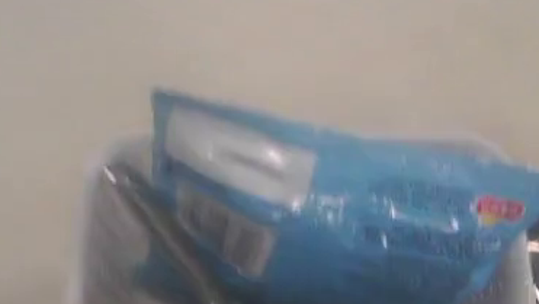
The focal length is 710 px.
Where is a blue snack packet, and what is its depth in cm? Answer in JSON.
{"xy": [365, 234], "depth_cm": 22.5}
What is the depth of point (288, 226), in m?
0.22
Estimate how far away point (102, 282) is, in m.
0.26
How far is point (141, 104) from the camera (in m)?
0.35
